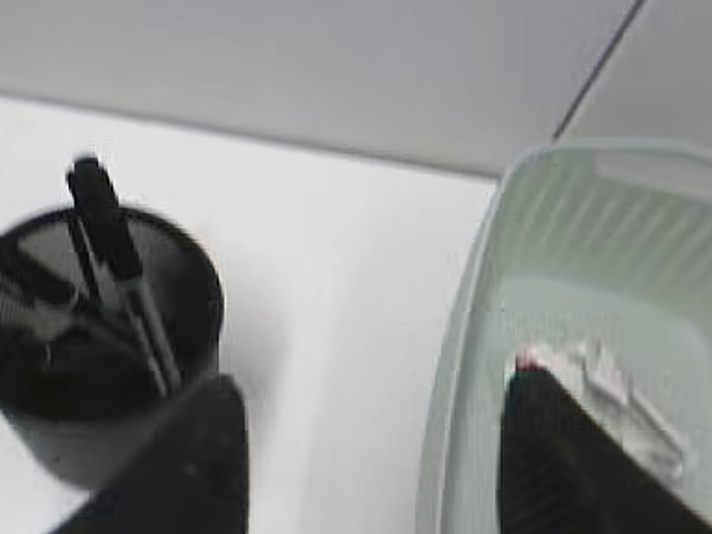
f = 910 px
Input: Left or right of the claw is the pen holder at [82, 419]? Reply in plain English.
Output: For alignment with the pen holder at [82, 419], the direction of travel is left.
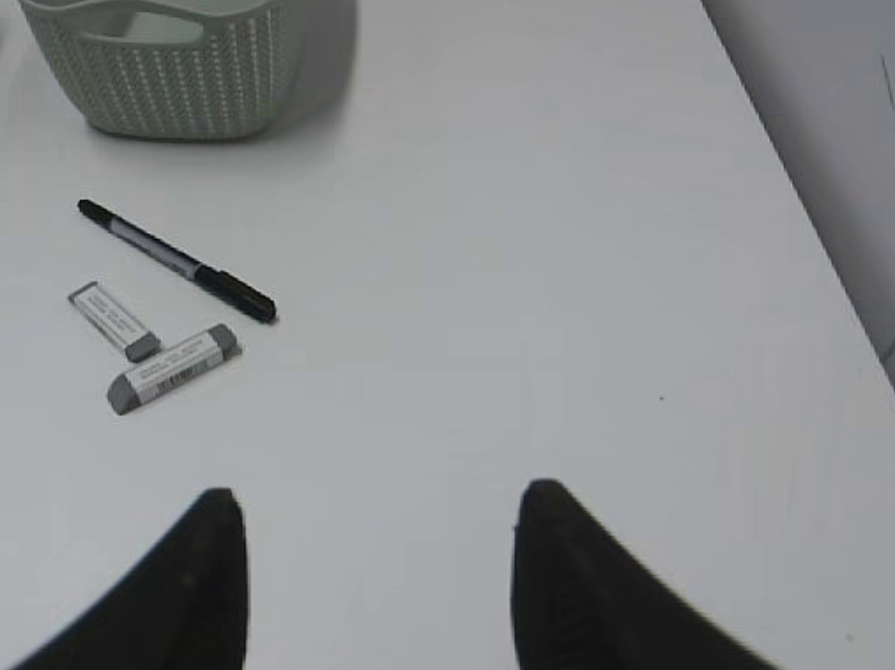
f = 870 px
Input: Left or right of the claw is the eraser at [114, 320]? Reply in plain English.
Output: For alignment with the eraser at [114, 320], the direction of travel is left.
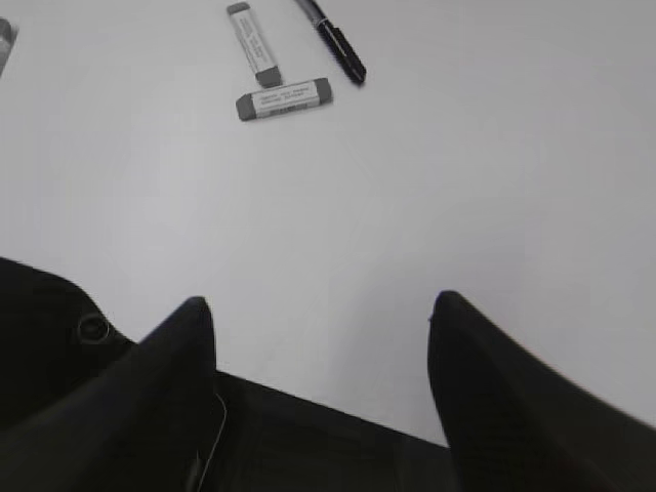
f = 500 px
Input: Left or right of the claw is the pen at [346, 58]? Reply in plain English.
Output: For alignment with the pen at [346, 58], the direction of travel is right.
